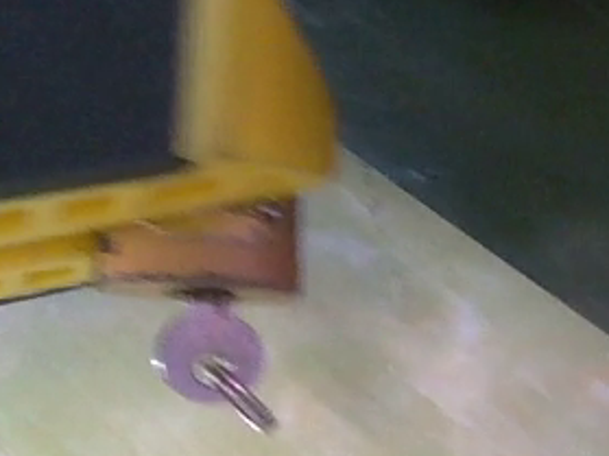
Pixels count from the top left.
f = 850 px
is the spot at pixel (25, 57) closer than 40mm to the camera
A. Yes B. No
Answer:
B
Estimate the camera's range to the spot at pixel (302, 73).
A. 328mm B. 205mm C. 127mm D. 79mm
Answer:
C
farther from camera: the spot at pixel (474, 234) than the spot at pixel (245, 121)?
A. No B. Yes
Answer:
B
